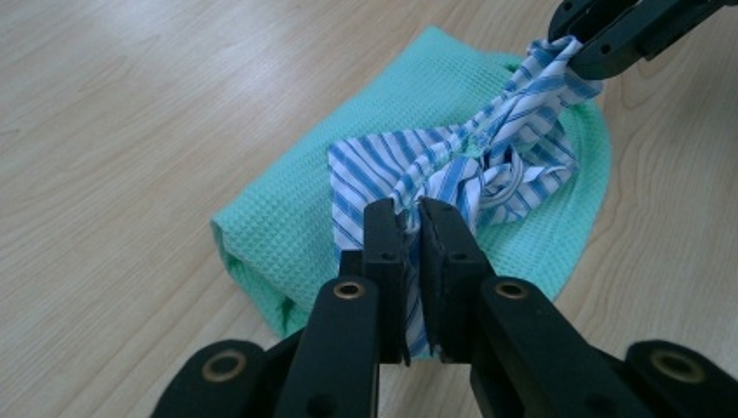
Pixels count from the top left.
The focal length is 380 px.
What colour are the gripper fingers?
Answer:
The gripper fingers are black.
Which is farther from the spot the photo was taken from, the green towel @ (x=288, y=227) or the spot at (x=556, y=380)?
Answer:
the green towel @ (x=288, y=227)
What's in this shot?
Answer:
Two black robot grippers are holding a blue and white striped cloth over a folded teal waffle-textured cloth on a light wood-grain surface.
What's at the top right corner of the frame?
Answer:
It's the end of another black gripper.
